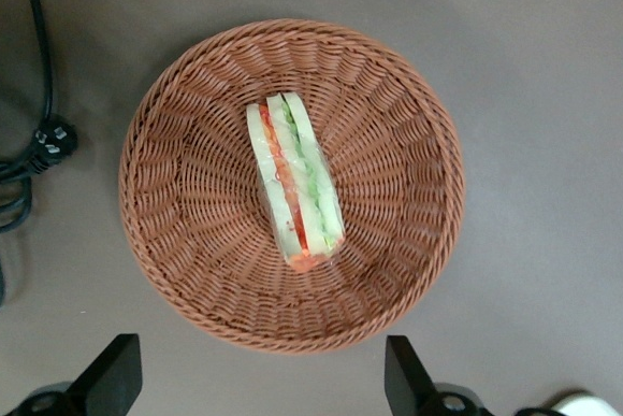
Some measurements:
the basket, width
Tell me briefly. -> Probably around 291 mm.
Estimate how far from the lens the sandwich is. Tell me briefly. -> Somewhere near 305 mm.
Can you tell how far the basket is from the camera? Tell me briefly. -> Looks like 397 mm.
